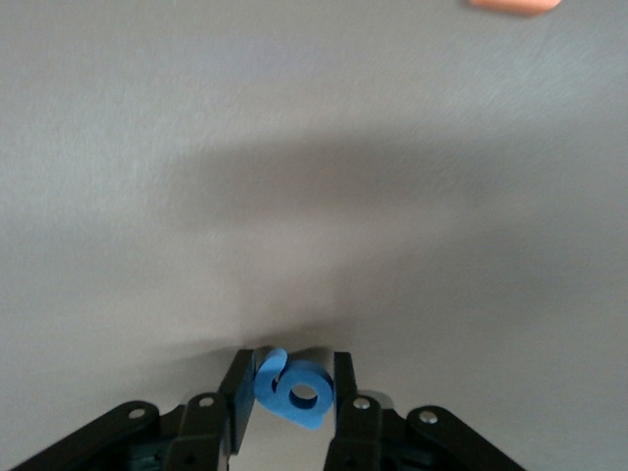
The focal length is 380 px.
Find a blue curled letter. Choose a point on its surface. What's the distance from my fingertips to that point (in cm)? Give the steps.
Where the fingertips would meet: pixel (293, 383), depth: about 16.4 cm
Blue curled letter: pixel (276, 394), depth: about 14.6 cm
Ahead = object depth - fingertip depth = 14.6 - 16.4 = -1.8 cm
Right of the fingertips: about -0.5 cm
Down from the fingertips: about -0.3 cm
Distance = sqrt(ahead^2 + right^2 + down^2) = sqrt((-1.8)^2 + (-0.5)^2 + (-0.3)^2) = 1.9 cm
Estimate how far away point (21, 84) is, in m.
0.134
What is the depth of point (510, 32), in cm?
14.4
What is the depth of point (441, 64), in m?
0.144
